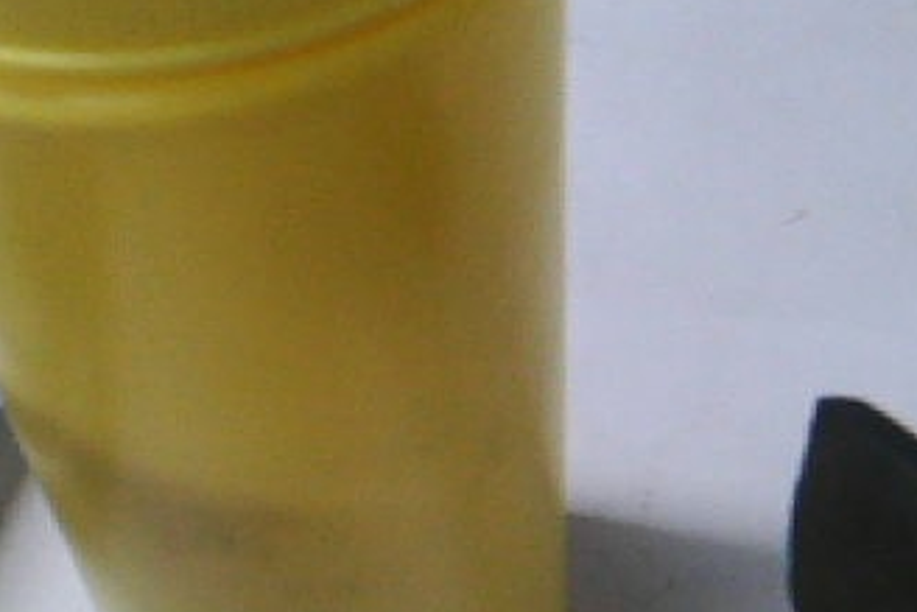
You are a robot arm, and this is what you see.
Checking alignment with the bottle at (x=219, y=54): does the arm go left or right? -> Should be left.
